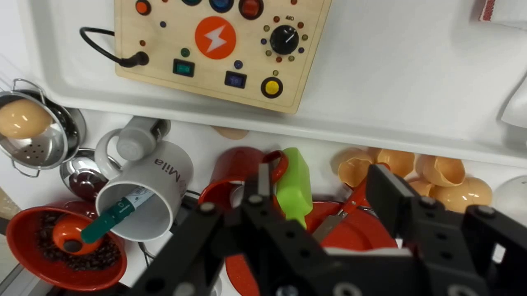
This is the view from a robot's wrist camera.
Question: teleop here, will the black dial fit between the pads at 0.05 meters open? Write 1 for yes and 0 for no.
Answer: 1

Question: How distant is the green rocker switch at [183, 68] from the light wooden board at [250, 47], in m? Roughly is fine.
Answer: about 0.07 meters

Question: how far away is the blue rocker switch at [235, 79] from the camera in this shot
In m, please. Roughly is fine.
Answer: about 0.30 meters

